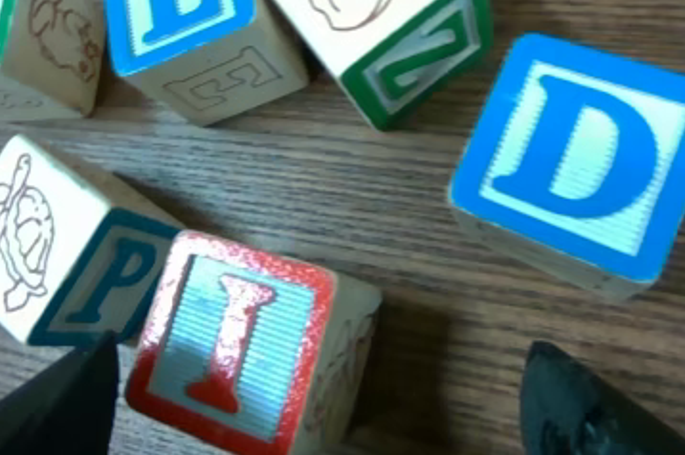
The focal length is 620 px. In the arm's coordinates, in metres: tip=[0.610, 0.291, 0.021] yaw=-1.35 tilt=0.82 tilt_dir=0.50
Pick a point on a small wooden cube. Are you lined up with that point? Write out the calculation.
Small wooden cube: at (255, 343)
Spot straight below the gripper: (318, 371)
Offset right in the picture ≈ -0.008 m
Offset up in the picture ≈ 0.004 m
Picture right, in the arm's axes = (cos(yaw), sin(yaw)) = (cos(-1.35), sin(-1.35)) = (0.219, -0.976)
Picture up, in the arm's axes = (-sin(yaw), cos(yaw)) = (0.976, 0.219)
Move = offset right * picture right + offset up * picture up = -0.008 * (0.219, -0.976) + 0.004 * (0.976, 0.219) = (0.002, 0.009) m
New position = tip + move = (0.610, 0.291) + (0.002, 0.009) = (0.612, 0.300) m
Length of the move = sqrt(0.002^2 + 0.009^2) = 0.009 m
Lined up (within 0.02 m)? 0.009 < 0.02, so yes
